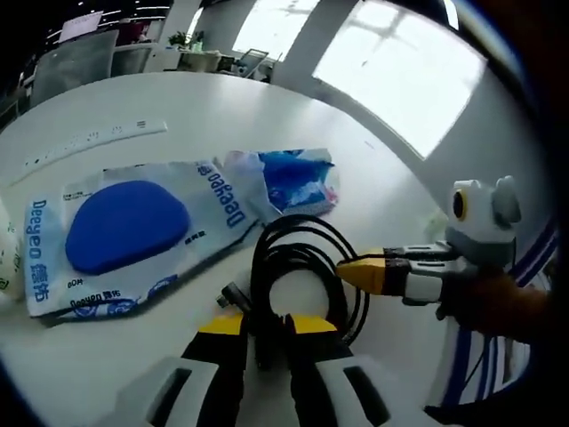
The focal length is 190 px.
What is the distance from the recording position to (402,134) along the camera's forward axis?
1497mm

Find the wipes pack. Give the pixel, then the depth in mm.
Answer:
(125, 231), 110 mm

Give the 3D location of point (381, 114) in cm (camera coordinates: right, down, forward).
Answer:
(114.5, -122.2, 157.5)

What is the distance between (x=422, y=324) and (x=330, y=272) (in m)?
0.203

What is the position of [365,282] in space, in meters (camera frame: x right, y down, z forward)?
(0.067, 0.044, 0.128)

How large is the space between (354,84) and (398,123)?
0.716 meters

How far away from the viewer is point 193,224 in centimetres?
14.5

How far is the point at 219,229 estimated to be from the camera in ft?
0.505

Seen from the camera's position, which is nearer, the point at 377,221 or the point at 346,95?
the point at 377,221

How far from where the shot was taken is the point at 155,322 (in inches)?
3.91

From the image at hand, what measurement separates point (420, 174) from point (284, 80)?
2.099 metres

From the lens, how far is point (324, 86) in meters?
1.843

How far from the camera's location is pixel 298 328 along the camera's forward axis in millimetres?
83

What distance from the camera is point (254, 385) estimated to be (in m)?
0.096

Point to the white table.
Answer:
(133, 99)

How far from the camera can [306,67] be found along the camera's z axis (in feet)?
5.804

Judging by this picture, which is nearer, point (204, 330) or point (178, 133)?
point (204, 330)

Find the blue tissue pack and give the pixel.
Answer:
[298, 178]

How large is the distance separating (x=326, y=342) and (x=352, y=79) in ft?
8.227

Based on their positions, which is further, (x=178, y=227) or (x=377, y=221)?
(x=377, y=221)
